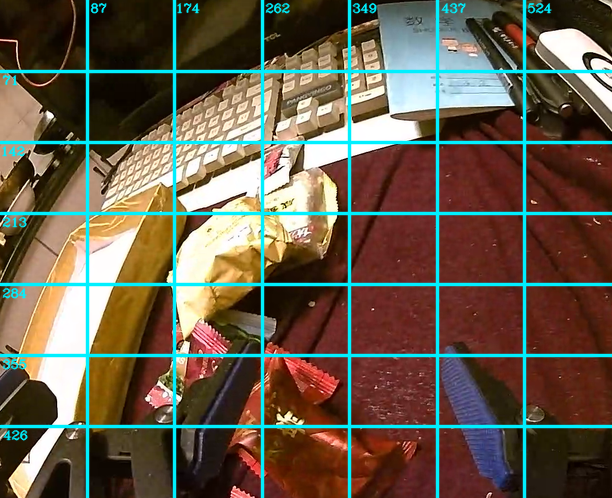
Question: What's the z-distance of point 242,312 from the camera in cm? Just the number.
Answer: 18.4

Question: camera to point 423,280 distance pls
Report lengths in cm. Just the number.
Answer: 15.7

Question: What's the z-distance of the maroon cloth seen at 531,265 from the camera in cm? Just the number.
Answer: 13.1

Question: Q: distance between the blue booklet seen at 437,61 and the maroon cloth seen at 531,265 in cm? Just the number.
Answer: 16.6

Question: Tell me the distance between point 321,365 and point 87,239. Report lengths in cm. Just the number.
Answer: 38.0

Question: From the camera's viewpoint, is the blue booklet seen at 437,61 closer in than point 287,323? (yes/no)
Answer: no

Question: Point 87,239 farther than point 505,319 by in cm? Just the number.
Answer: 25.7

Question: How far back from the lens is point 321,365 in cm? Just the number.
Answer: 15.7

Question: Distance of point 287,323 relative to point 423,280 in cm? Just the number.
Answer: 7.5

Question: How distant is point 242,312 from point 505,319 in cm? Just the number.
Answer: 13.4

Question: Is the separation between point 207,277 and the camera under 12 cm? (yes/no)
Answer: no

